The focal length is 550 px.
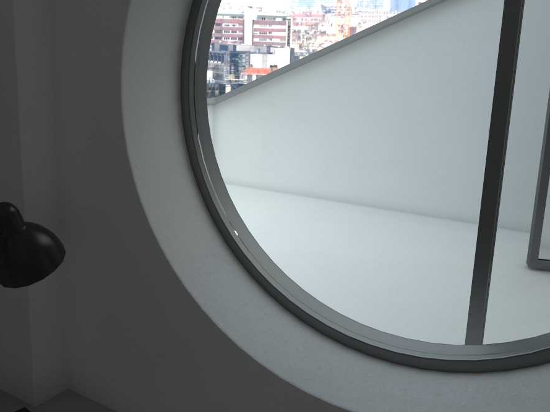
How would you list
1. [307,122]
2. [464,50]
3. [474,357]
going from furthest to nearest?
[307,122]
[464,50]
[474,357]

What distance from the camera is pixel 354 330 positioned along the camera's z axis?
18337mm

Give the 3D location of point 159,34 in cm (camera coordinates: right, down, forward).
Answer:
(-34, -51, 160)

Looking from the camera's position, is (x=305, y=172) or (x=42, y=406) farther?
(x=305, y=172)

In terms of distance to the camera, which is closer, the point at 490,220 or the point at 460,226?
the point at 490,220

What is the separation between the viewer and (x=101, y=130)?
5.23 feet

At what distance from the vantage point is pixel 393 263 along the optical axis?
65.5 feet

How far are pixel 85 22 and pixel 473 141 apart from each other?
20.4 metres

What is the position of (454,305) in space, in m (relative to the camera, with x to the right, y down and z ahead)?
(6.06, 3.35, 18.85)

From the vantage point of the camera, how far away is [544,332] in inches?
1290

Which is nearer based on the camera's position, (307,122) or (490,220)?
(490,220)

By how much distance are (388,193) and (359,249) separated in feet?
8.58

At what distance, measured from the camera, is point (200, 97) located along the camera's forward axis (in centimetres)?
1876

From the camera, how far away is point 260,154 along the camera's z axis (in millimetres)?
21986

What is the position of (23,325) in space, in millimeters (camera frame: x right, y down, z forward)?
(-801, 379, 1750)

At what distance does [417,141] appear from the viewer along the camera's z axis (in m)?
20.9

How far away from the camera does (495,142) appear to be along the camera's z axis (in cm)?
1778

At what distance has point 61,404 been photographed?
1.82 m

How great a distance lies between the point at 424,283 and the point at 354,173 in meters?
4.98

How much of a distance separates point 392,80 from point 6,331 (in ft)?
67.1

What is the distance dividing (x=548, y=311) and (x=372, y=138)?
62.9 ft

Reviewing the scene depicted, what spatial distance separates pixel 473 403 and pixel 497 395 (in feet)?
0.19

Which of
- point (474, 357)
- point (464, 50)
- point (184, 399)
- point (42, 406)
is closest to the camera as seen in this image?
point (474, 357)
